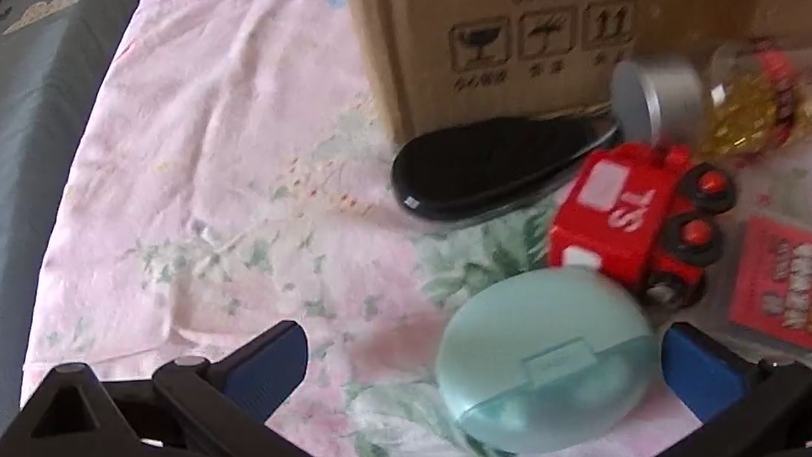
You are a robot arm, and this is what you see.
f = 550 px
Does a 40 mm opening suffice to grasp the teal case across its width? nope
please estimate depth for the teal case That's 134 mm.
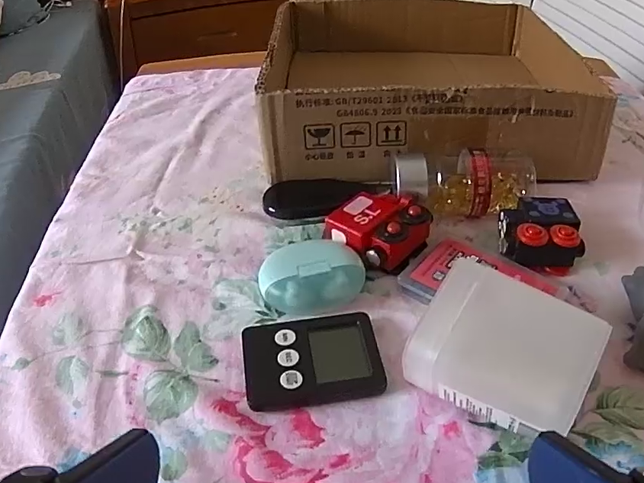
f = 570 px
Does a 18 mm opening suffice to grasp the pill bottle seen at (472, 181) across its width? nope
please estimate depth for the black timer That's 283 mm.
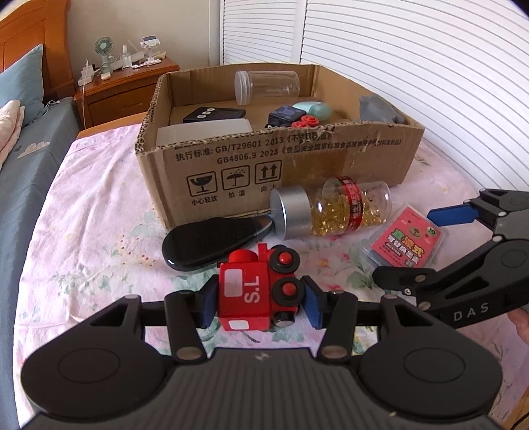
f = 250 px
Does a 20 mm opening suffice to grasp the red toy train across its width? nope
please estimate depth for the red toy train That's 130 mm.
